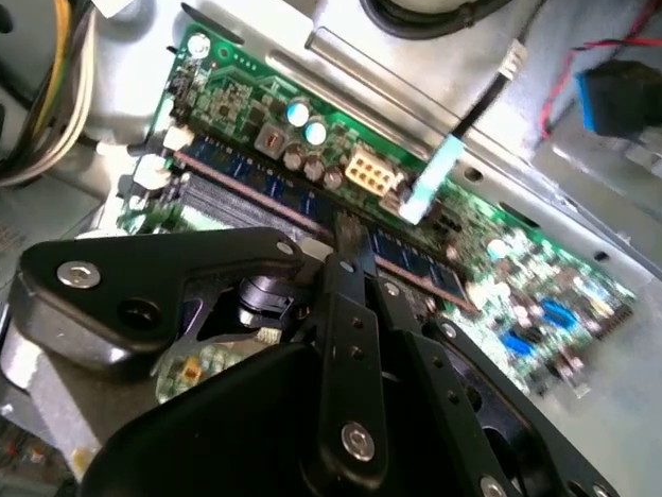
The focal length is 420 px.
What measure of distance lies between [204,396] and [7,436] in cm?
21.8

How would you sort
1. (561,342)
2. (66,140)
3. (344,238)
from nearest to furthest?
1. (344,238)
2. (66,140)
3. (561,342)

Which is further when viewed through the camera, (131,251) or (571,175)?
(571,175)

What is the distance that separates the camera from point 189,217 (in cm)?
18.9

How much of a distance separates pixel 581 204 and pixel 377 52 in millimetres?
97

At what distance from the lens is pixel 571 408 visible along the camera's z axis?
222mm

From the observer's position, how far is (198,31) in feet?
0.499

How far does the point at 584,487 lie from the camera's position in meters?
0.078

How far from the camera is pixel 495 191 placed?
193 mm

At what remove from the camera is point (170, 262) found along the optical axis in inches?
3.30

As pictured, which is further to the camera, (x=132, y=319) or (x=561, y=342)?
(x=561, y=342)

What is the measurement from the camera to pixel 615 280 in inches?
8.29

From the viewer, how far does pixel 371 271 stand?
0.136m

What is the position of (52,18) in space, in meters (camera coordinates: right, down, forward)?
(-0.106, -0.087, 0.157)

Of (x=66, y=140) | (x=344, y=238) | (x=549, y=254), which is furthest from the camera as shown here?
(x=549, y=254)

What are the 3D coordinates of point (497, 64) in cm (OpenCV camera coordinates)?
(6.7, -7.5, 17.0)

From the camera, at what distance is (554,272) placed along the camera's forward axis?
0.673 feet

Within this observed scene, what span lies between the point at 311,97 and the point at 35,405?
13.4cm

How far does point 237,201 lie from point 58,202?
0.249 feet

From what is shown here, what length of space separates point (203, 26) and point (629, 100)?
14.4 cm

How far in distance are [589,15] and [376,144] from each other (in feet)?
0.305

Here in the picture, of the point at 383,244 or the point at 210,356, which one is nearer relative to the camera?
the point at 383,244

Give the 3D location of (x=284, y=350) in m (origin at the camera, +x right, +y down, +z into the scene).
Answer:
(-0.009, 0.021, 0.084)
